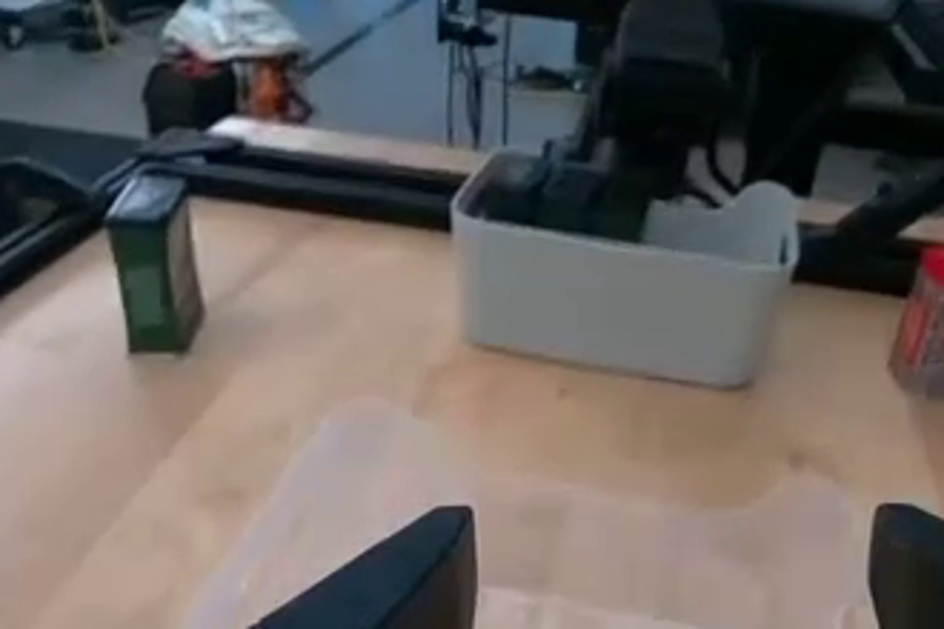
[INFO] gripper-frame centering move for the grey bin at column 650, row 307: right by 2.7 cm; down by 7.2 cm
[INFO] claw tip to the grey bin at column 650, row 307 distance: 40.8 cm
